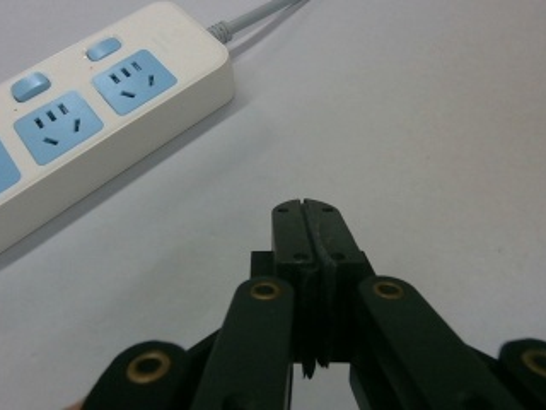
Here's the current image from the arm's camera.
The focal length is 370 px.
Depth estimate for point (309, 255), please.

84mm.

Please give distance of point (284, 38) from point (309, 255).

202mm.

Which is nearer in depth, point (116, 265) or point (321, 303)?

Point (321, 303).

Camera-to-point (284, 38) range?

245mm.

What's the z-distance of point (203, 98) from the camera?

199mm.

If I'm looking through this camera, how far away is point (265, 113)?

216mm.

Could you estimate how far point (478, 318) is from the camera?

160mm.

